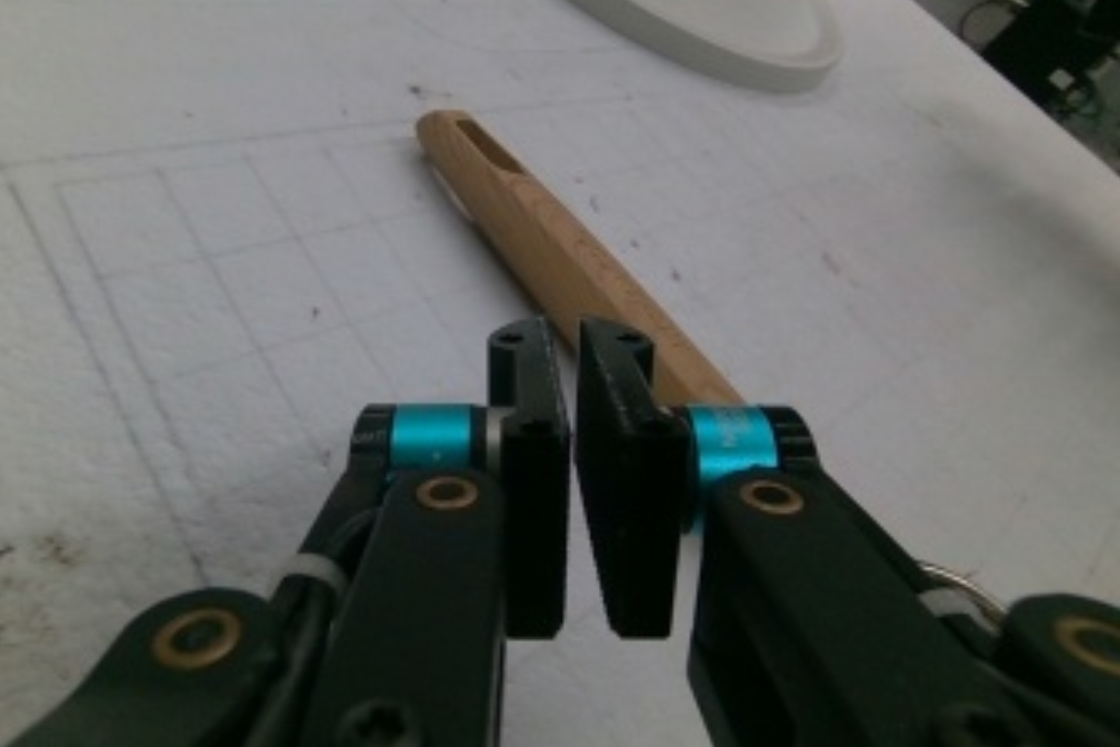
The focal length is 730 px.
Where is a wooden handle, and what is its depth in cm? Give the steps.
Position in the image: (545, 248)
Edges: (537, 301), (598, 244)
Apparent span = sqrt((598 - 537)^2 + (301 - 244)^2) = 83 px
Real span: about 1.9 cm
Distance from the camera = focal length * real span / apparent span = 730 * 1.9 / 83 = 16.7 cm
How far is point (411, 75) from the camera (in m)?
0.209
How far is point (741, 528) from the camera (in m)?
0.061
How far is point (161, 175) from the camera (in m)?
0.151
